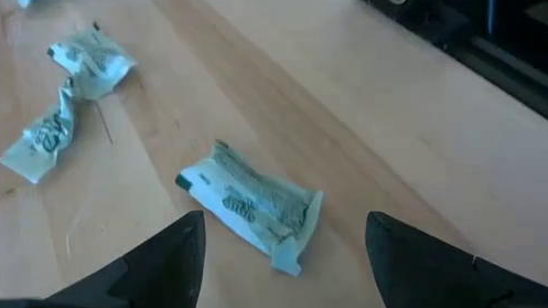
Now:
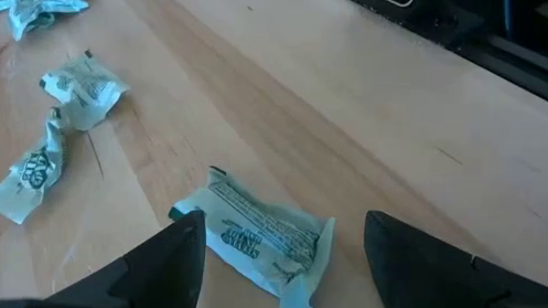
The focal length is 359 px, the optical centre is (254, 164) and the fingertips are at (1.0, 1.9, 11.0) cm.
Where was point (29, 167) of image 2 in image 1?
[42, 131]
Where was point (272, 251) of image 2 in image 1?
[267, 217]
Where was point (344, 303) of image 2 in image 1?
[326, 263]
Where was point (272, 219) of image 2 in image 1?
[268, 189]
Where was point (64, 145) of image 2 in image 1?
[75, 112]
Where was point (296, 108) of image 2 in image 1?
[295, 94]
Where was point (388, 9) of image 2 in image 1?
[384, 4]
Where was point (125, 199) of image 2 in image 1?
[133, 165]
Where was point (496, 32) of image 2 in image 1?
[480, 34]
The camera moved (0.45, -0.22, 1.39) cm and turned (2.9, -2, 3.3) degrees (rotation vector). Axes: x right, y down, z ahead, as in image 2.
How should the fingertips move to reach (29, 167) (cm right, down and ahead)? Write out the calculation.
Same point in image 1: (42, 131)
Lens distortion: small
With the camera's turn undone = (42, 131) rotated by (-2.9, 2, -3.3) degrees = (58, 161)
Disparity in x = 58 − 29 = 29 px
Pixels from centre = 58 − 254 = -196 px
Depth = (focal length × move right − pixels from centre × move ahead) / disparity = (359 × 0.45 − (-196) × 1.39) / 29 = (161.55 − (-272.44)) / 29 = 433.99 / 29 = 15.0 cm
Right of the camera = (x − centre x) × depth / focal length = (29 − 254) × 15.0 / 359 = -9.4 cm
Down from the camera = (y − centre y) × depth / focal length = (167 − 164) × 15.0 / 359 = 0.1 cm
From the fingertips = (right, down, depth) − fingertips = (-9.4, 0.1, 15.0) − (1.0, 1.9, 11.0) = (-10.4, -1.8, 4.0) cm
Is that point where the fingertips would close? no
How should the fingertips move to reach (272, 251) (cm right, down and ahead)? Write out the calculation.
Same point in image 1: (267, 217)
Lens distortion: small
With the camera's turn undone = (267, 217) rotated by (-2.9, 2, -3.3) degrees = (283, 235)
Disparity in y = 235 − 251 = -16 px
Pixels from centre = 235 − 164 = 71 px
Depth = (focal length × move down − pixels from centre × move ahead) / disparity = (359 × (-0.22) − 71 × 1.39) / (-16) = (-78.98 − 98.69) / (-16) = -177.67 / (-16) = 11.1 cm
Right of the camera = (x − centre x) × depth / focal length = (272 − 254) × 11.1 / 359 = 0.6 cm
Down from the camera = (y − centre y) × depth / focal length = (251 − 164) × 11.1 / 359 = 2.7 cm
From the fingertips = (right, down, depth) − fingertips = (0.6, 2.7, 11.1) − (1.0, 1.9, 11.0) = (-0.4, 0.8, 0.1) cm
Is that point where the fingertips would close? yes
